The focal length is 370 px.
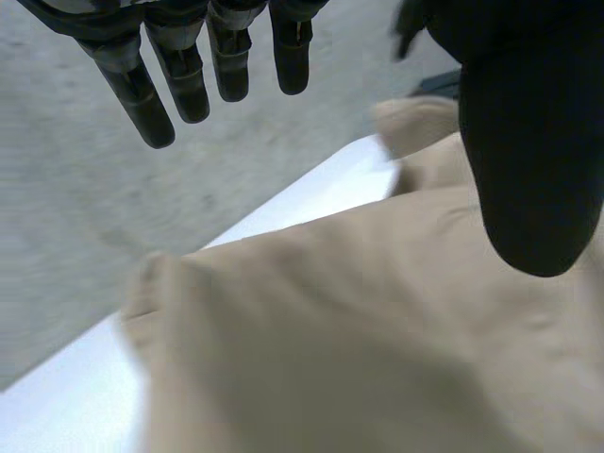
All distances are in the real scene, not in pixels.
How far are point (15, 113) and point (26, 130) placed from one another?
1.05 inches

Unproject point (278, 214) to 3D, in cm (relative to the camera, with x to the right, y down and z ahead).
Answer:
(-4.5, -2.8, 69.3)

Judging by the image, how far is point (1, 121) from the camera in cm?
54.5

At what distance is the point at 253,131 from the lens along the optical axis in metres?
0.806

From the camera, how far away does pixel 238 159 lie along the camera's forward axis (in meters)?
0.785

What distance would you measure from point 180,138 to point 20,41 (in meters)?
0.269

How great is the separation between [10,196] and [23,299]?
0.518ft

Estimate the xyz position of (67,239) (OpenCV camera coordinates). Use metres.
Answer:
(-0.383, 0.016, 0.598)

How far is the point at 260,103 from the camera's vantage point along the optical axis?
2.673 feet

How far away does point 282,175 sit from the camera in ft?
2.810

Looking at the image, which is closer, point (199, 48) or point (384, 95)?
point (199, 48)

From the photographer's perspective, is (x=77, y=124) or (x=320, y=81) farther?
(x=320, y=81)

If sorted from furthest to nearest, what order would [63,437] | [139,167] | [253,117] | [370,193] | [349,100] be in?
[349,100] → [253,117] → [139,167] → [370,193] → [63,437]

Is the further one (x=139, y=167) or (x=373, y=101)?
(x=373, y=101)

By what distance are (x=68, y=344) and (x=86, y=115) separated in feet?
1.243

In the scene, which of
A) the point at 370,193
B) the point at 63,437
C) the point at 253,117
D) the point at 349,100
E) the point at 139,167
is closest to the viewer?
the point at 63,437

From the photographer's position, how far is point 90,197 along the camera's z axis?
0.617m

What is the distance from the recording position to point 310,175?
86.6cm

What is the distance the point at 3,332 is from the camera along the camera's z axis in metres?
0.550

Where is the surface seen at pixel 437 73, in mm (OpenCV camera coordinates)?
(448, -522, 1227)

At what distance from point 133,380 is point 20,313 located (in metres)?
0.303

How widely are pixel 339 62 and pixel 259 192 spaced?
0.422 m

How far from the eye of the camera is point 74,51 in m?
0.599
